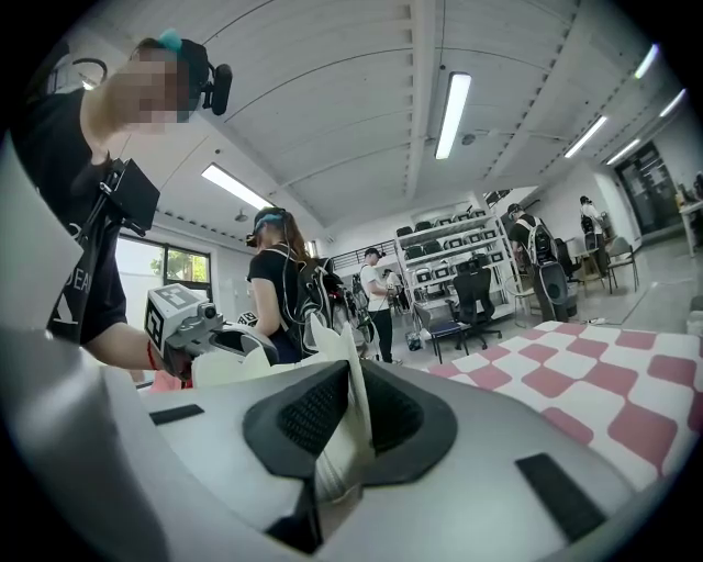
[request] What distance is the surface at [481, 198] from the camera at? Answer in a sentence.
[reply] The z-distance from the camera to the surface at [481, 198] is 2.87 meters.
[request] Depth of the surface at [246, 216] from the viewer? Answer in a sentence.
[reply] The picture puts the surface at [246, 216] at a depth of 2.11 meters.
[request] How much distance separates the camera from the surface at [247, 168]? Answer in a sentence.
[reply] Judging by eye, the surface at [247, 168] is 1.67 meters from the camera.
